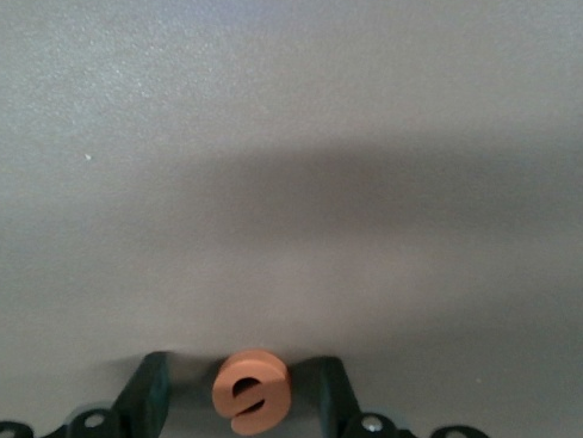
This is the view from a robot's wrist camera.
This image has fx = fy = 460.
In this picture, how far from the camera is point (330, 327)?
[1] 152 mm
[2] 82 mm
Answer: 1
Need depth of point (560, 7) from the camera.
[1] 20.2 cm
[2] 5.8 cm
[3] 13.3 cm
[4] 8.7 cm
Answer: 3
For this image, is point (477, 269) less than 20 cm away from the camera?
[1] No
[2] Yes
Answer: 2
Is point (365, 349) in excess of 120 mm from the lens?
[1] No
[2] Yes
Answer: 2
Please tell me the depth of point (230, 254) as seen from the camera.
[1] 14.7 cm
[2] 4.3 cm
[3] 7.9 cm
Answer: 1
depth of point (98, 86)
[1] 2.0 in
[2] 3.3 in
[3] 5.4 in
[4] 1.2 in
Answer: 3
